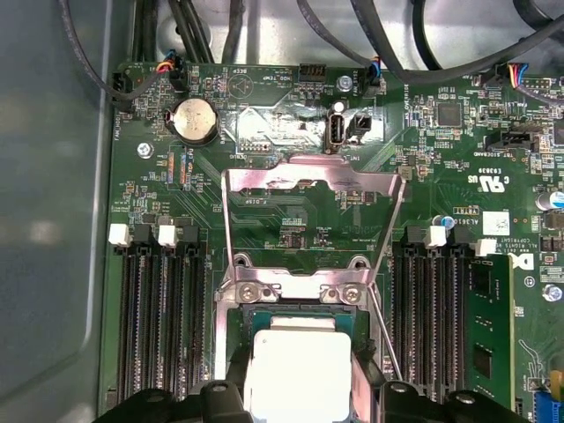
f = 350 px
In this image, the depth of the spot at pixel [25, 242] is roughly 11.4 cm.
In this image, the depth of the green motherboard near [299, 224] is roughly 16.7 cm.
In this image, the depth of the spot at pixel [455, 83] is roughly 17.3 cm.
In this image, the depth of the spot at pixel [70, 193] is roughly 13.8 cm.
